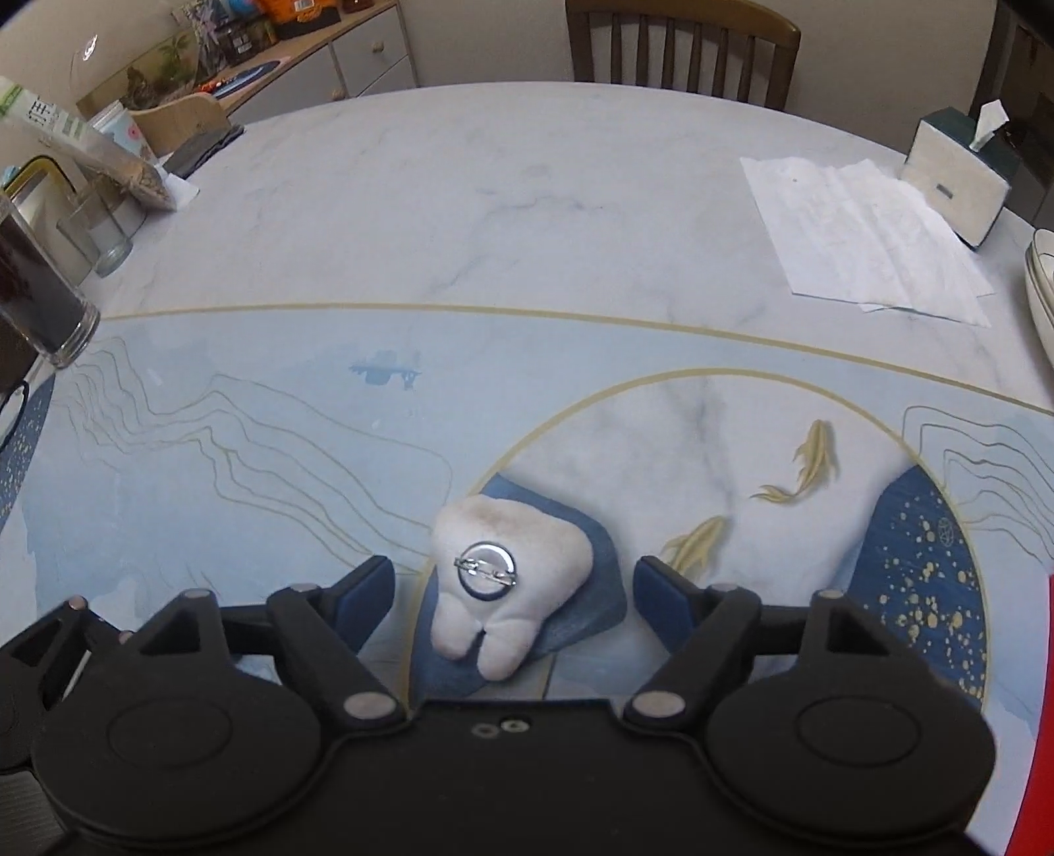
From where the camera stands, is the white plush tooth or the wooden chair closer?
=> white plush tooth
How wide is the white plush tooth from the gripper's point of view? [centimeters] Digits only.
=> 4
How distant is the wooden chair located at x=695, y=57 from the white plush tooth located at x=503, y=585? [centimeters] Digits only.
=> 104
